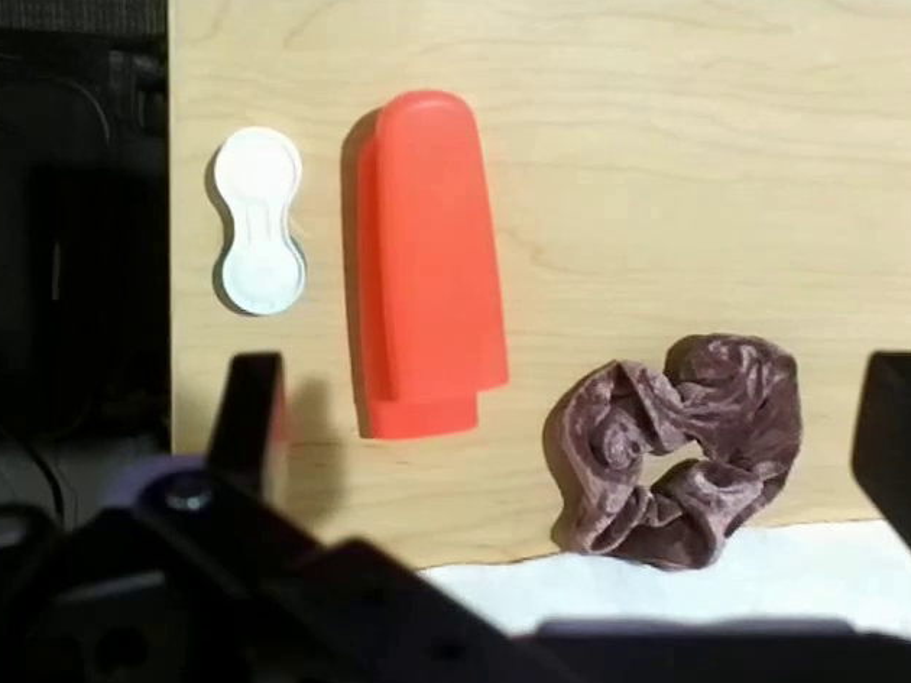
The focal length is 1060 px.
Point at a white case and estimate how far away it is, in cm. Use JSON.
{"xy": [259, 219], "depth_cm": 37.8}
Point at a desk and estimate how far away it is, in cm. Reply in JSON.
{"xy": [823, 145], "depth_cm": 39.5}
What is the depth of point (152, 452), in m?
1.045
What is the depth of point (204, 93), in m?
0.376
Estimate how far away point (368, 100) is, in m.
0.379
